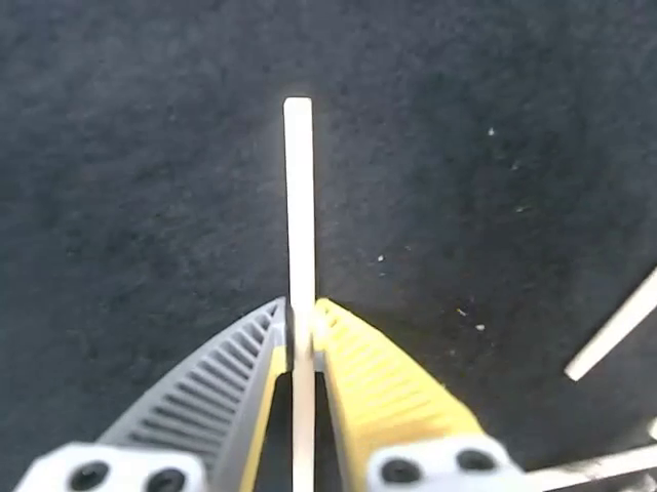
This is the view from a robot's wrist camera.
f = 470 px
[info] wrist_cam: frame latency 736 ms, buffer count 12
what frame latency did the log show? 736 ms
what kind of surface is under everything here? it's a dark, nearly black surface with a few small pale specks on it.
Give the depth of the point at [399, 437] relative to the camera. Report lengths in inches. 3.3
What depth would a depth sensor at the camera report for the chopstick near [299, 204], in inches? 4.2
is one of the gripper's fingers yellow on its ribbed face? yes, the finger on the right is yellow.
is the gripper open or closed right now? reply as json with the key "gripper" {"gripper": "closed"}
